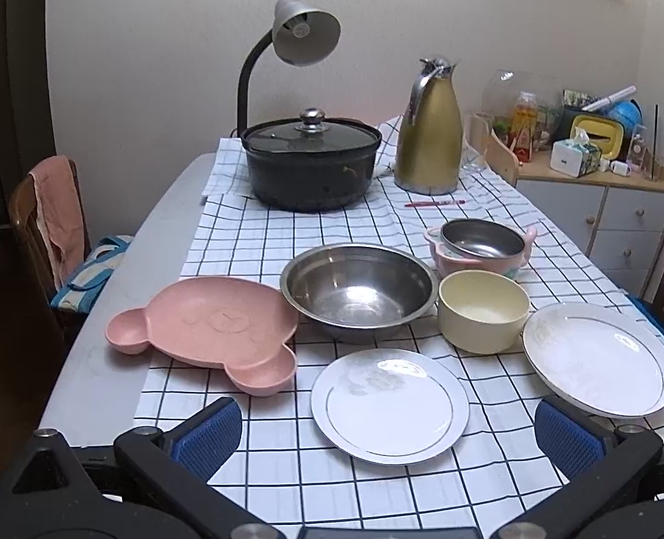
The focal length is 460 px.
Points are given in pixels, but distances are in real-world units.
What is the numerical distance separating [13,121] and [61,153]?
1.411 m

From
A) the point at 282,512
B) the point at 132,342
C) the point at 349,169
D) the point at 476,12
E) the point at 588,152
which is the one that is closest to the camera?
the point at 282,512

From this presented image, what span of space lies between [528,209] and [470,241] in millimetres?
311

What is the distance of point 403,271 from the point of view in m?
0.581

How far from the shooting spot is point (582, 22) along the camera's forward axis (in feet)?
3.563

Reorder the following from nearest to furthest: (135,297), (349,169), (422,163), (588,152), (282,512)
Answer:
(282,512), (135,297), (349,169), (422,163), (588,152)

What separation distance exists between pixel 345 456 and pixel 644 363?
0.388m

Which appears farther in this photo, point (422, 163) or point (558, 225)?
point (558, 225)

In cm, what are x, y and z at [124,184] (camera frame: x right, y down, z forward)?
(-61.9, -25.3, 124.2)

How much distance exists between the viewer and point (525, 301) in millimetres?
501

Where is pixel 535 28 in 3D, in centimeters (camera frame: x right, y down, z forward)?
(56.6, -71.5, 110.3)

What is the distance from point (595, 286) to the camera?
2.049ft

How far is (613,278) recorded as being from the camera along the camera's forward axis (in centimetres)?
117.5

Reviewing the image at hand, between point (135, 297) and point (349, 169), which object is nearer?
point (135, 297)

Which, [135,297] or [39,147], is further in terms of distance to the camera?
[39,147]

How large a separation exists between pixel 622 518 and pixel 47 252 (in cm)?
125.1

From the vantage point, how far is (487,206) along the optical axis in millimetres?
861

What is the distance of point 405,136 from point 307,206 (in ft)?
0.857

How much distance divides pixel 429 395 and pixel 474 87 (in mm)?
1041

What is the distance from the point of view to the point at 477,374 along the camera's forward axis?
1.536 ft

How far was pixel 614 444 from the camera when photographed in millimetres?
85

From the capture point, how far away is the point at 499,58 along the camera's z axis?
45.33 inches

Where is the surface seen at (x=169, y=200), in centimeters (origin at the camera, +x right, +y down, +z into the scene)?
(-32.7, -13.8, 87.4)
